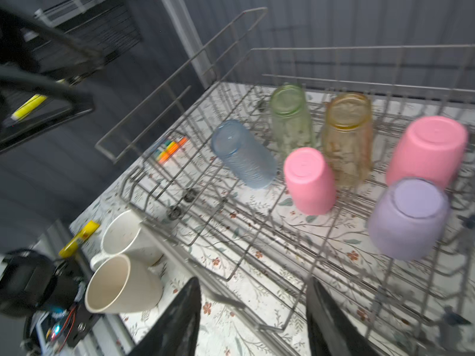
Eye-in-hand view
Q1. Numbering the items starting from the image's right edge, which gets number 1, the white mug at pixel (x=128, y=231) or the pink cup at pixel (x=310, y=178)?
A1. The pink cup

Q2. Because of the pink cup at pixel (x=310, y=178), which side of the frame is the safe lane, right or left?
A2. Left

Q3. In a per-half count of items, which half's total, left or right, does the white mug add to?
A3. Left

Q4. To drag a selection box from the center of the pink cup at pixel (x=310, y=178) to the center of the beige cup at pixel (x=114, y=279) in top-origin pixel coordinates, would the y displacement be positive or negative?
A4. Positive

